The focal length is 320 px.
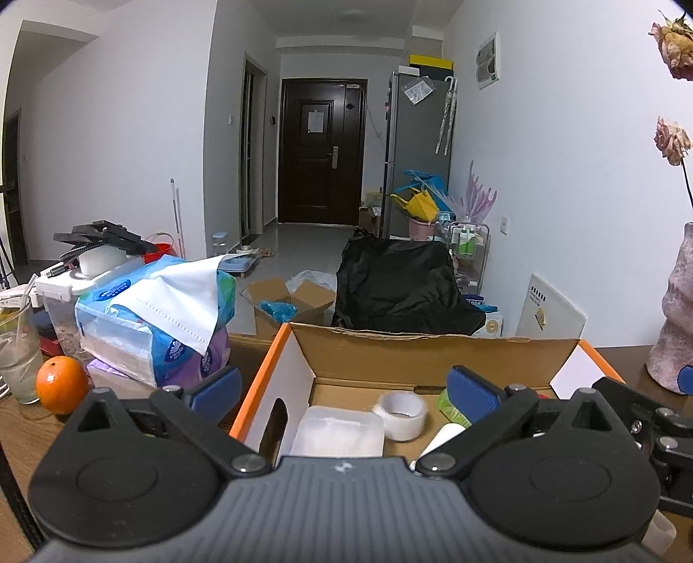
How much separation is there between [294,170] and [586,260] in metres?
4.000

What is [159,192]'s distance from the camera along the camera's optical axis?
221.5cm

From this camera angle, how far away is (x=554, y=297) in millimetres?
1035

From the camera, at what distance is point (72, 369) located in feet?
0.747

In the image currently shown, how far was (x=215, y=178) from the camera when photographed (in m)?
2.456

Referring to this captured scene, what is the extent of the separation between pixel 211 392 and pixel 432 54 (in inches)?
144.81

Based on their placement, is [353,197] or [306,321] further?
[353,197]

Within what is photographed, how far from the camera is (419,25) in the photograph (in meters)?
2.511

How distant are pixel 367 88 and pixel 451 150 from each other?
6.805 ft

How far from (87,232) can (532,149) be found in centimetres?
157.3

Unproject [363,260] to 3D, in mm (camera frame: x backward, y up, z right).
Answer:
(-1320, 114, 75)

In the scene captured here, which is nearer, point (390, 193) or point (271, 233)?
point (390, 193)

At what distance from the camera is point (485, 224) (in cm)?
167.6

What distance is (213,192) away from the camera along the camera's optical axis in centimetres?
244.9

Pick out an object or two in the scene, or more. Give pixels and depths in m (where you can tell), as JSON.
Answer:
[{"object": "glass", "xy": [17, 351]}, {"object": "white tape roll", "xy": [401, 414]}, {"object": "white bottle", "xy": [442, 435]}, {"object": "clear plastic container", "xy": [338, 433]}, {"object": "orange cardboard box", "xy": [433, 342], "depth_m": 0.302}]

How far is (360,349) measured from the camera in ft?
1.016

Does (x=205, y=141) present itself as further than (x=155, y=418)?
Yes

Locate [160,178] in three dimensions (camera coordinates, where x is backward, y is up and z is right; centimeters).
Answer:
(-217.3, 88.2, -146.8)
